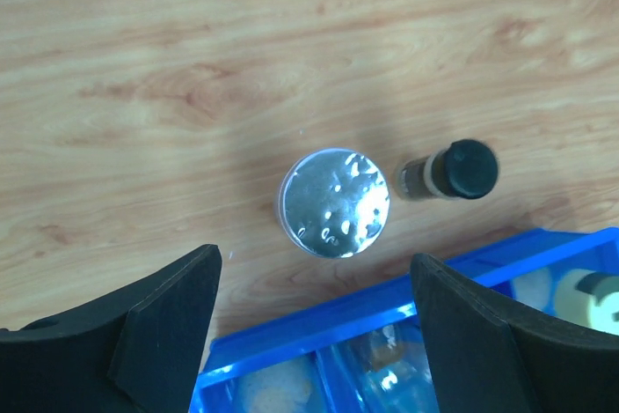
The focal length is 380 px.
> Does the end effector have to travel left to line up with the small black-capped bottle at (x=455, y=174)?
No.
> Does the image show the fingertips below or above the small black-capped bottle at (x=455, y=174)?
Below.
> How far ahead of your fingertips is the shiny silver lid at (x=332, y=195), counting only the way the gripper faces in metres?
0.047
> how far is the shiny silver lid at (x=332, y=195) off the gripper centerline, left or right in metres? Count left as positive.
-0.009
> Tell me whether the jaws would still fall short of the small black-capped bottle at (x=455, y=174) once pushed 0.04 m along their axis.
Yes.
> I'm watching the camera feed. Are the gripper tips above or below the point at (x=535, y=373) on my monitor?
Above.
